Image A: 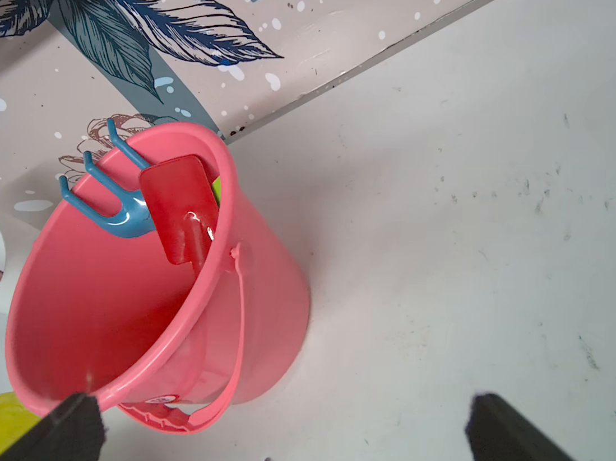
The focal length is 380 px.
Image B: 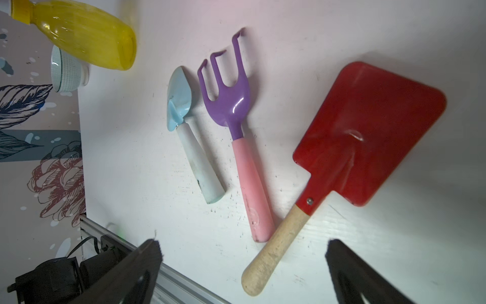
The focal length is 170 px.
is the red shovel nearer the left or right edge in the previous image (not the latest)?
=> Left
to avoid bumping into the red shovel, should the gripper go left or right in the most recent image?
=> Left
